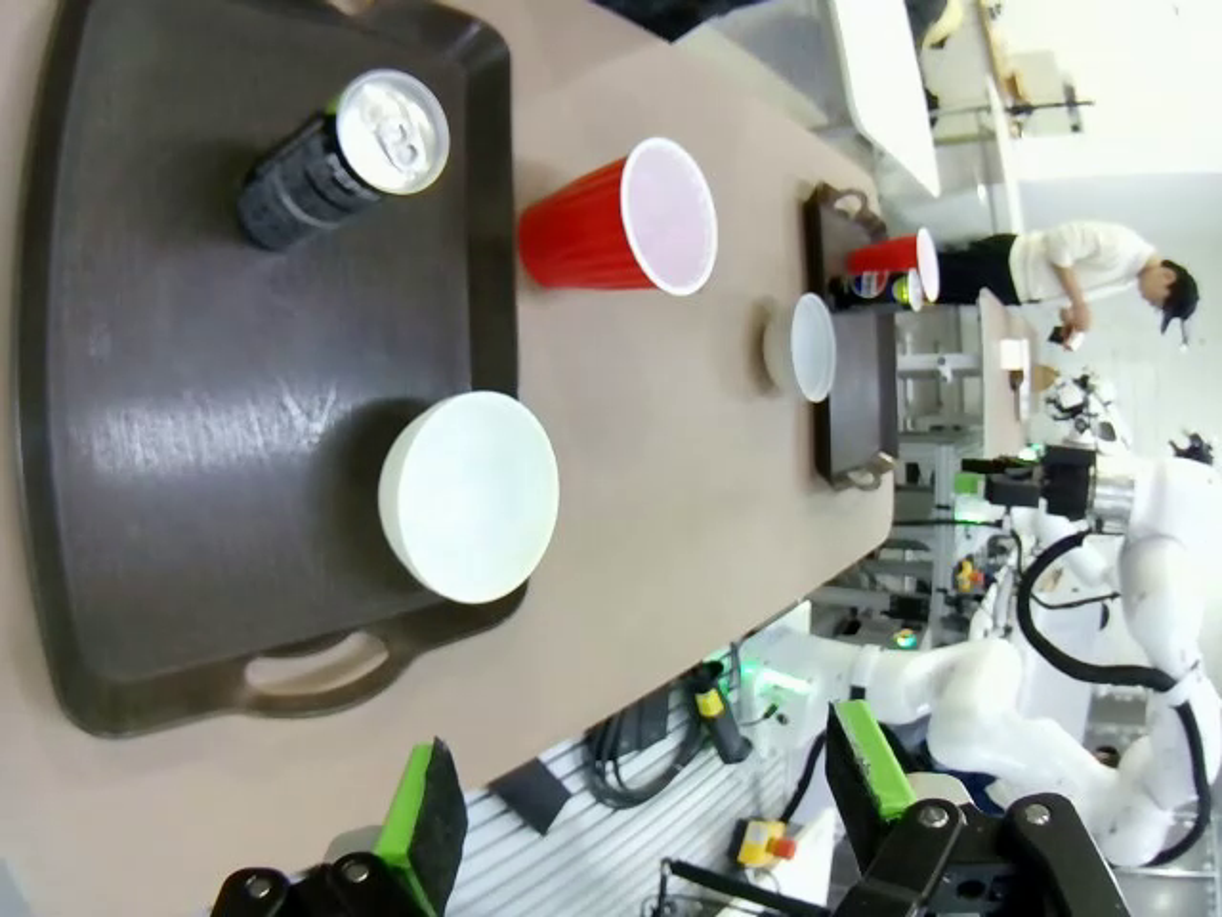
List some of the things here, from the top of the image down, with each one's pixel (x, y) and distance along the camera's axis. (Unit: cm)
1. black soda can: [384, 134], 24.0 cm
2. red plastic cup: [646, 218], 45.4 cm
3. red plastic cup: [919, 253], 79.6 cm
4. black soda can: [875, 291], 78.5 cm
5. white bowl: [799, 339], 68.1 cm
6. dark brown tray: [207, 421], 29.3 cm
7. dark brown tray: [856, 432], 92.7 cm
8. white bowl: [468, 491], 37.1 cm
9. yellow black handheld tool: [715, 713], 87.9 cm

